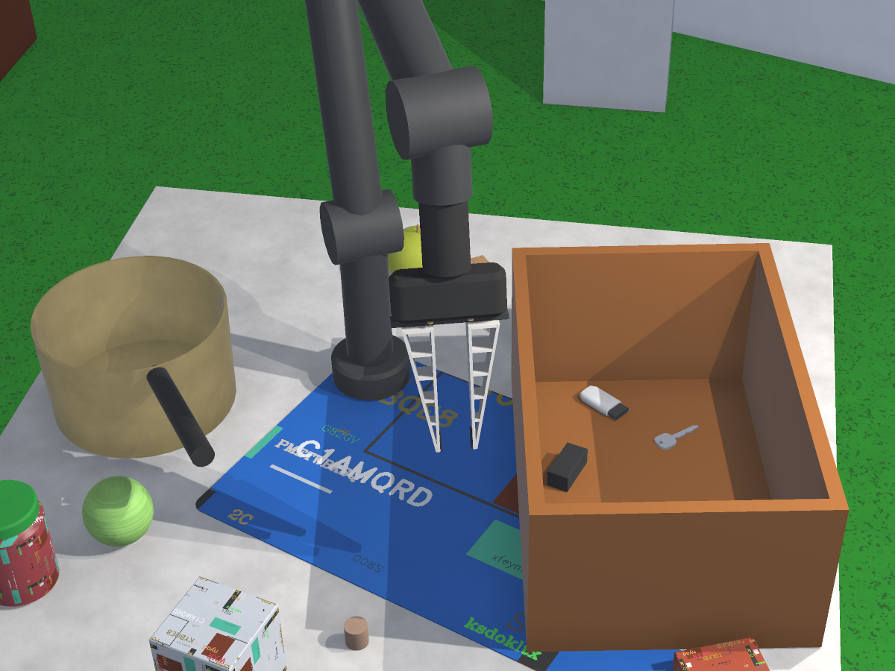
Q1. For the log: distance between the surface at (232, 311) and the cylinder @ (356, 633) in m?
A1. 0.53 m

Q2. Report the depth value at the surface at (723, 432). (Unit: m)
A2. 1.55 m

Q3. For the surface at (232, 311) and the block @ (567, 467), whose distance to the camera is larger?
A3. the surface at (232, 311)

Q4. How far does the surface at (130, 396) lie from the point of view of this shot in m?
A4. 1.49 m

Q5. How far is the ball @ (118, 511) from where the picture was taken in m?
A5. 1.41 m

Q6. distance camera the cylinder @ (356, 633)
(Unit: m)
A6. 1.33 m

